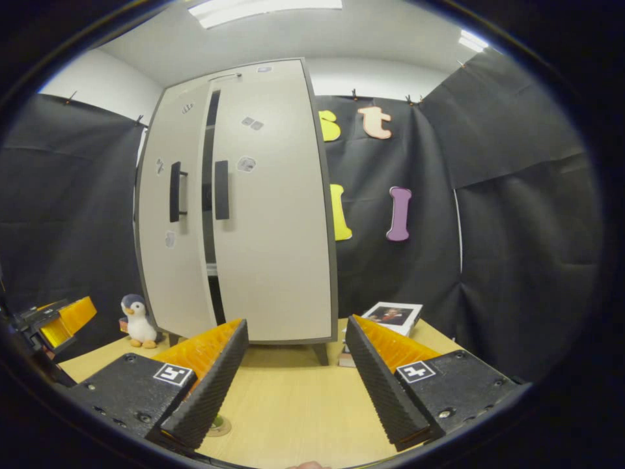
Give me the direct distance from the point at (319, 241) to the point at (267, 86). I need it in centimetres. 52.5 centimetres.
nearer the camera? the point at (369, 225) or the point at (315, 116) The point at (315, 116).
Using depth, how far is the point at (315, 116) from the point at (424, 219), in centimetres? 79.1 centimetres.
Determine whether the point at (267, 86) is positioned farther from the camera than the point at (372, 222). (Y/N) N.
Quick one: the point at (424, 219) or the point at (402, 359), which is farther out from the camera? The point at (424, 219).
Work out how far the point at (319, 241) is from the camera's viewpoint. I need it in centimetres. 47.7 centimetres.
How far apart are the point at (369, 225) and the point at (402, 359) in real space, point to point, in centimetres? 92.3 centimetres.
